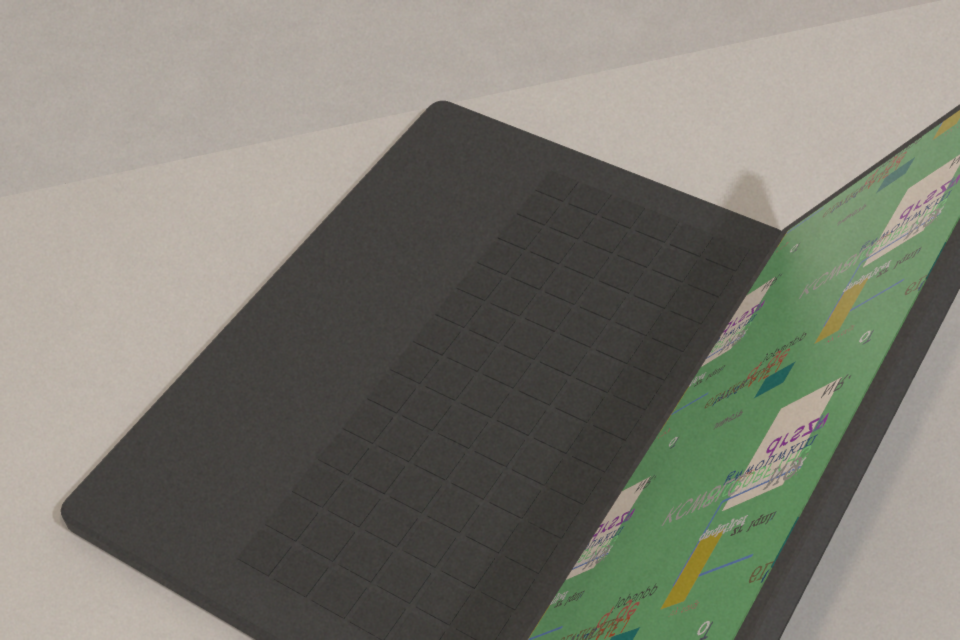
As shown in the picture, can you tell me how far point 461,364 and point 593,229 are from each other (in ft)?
0.344

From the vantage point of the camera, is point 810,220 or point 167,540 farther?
point 810,220

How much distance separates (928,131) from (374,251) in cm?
26.4

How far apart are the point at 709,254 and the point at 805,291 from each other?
0.364 ft

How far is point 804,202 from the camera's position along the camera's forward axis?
2.319 ft

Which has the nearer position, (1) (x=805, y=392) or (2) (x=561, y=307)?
(1) (x=805, y=392)

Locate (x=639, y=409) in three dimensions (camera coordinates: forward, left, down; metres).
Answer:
(0.612, -0.071, 0.040)

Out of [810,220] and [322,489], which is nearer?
[322,489]

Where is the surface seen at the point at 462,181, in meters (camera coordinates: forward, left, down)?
(0.708, 0.009, -0.071)

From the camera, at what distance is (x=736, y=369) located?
56.4 cm

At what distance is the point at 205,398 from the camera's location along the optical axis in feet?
2.049

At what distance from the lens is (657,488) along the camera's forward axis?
0.535 metres

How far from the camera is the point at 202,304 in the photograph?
0.677 meters

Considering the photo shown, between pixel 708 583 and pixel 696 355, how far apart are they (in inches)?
8.87

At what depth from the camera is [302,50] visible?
1.999m

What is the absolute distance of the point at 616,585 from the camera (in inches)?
19.29

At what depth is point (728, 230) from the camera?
68.0 centimetres

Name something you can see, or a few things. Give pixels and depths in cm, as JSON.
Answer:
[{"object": "laptop", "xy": [537, 401], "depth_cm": 61.7}]
